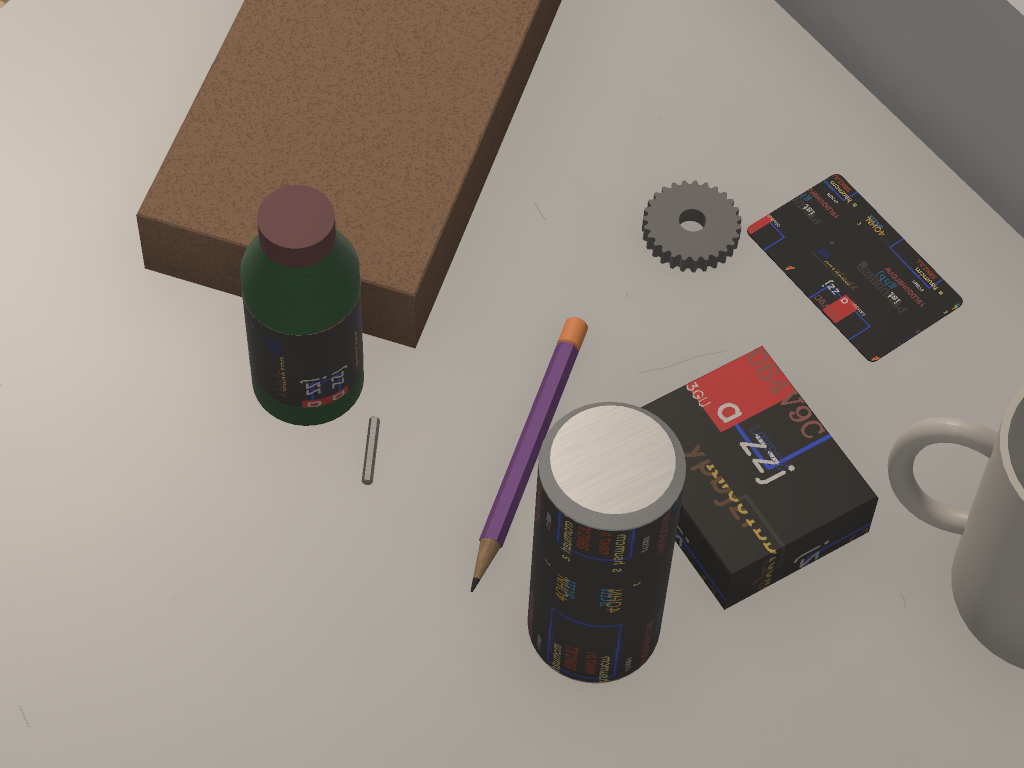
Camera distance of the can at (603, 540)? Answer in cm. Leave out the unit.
94.1
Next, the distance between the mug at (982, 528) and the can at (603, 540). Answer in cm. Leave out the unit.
16.6
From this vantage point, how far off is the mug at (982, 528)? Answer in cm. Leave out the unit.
101.6
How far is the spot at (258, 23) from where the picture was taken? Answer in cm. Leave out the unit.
116.5
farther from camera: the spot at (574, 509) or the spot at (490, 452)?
spot at (490, 452)
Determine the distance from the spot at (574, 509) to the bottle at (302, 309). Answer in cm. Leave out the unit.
16.0
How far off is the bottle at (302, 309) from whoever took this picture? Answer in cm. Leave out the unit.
103.3
